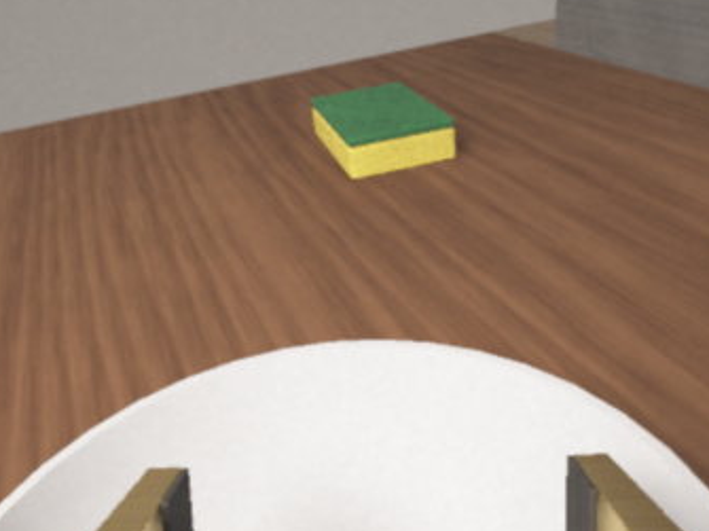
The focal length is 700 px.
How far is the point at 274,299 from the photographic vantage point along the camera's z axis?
33.2 cm

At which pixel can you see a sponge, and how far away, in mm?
(384, 130), 446 mm

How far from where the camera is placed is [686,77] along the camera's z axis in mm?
668

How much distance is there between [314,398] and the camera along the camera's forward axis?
20.8 cm

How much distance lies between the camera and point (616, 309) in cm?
29.2

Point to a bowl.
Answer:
(356, 517)

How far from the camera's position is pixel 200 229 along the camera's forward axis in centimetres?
41.2

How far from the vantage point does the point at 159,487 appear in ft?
0.44

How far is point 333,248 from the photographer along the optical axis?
14.61 inches

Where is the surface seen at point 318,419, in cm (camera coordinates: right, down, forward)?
(-1.1, 4.6, 20.8)

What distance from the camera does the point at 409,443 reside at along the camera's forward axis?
0.20 metres

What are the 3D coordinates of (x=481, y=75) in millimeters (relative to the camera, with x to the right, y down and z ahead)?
(116, -174, 639)
